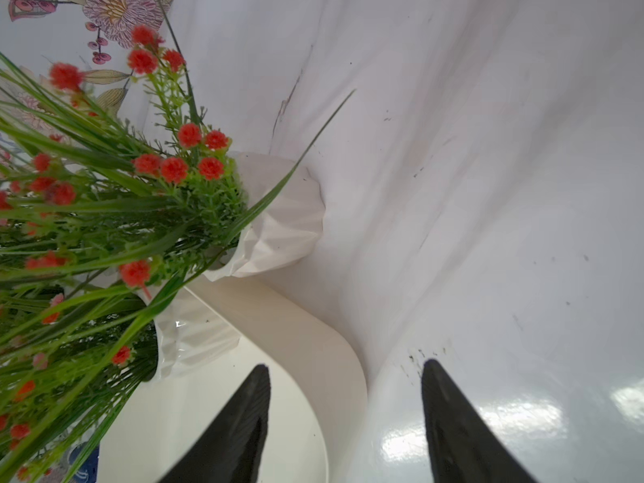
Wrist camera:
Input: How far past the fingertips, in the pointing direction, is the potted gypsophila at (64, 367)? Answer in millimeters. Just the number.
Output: 50
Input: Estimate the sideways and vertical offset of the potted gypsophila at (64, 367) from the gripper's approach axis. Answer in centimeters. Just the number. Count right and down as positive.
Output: (-17.2, 5.7)
